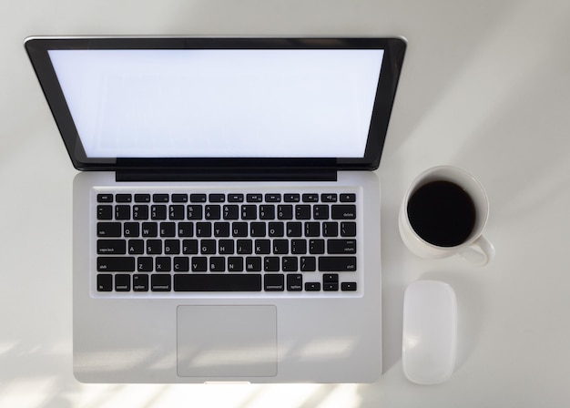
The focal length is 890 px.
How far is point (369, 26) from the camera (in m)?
0.953
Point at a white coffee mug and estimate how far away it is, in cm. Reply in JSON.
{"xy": [472, 238], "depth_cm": 86.2}
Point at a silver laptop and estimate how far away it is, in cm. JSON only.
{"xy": [225, 204], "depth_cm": 92.6}
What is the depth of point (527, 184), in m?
0.952
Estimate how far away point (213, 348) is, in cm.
93.1
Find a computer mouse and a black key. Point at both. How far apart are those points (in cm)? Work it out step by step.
Computer mouse: at (429, 331), depth ≈ 92.3 cm
Black key: at (218, 282), depth ≈ 92.5 cm
Difference across the image ≈ 22.6 cm
Depth difference = 92.5 - 92.3 = 0.2 cm
Total distance = sqrt(difference across the image^2 + depth difference^2) = sqrt(22.6^2 + 0.2^2) = 22.6 cm
